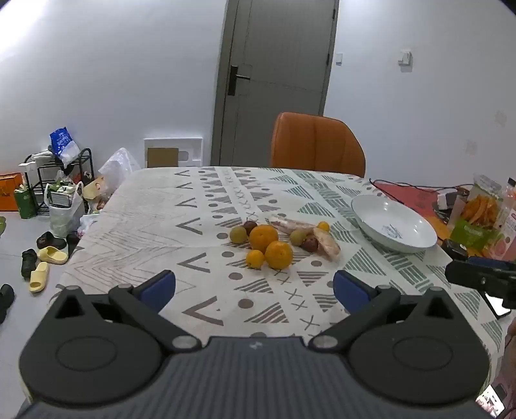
(1) Would the small round orange fruit at (278, 253) make it through a 0.091 metres-wide passage?
Options: Yes | No
Solution: Yes
(2) At what distance from the camera does the white plate appear?
Options: 0.468 metres | 0.730 metres
Solution: 0.468 metres
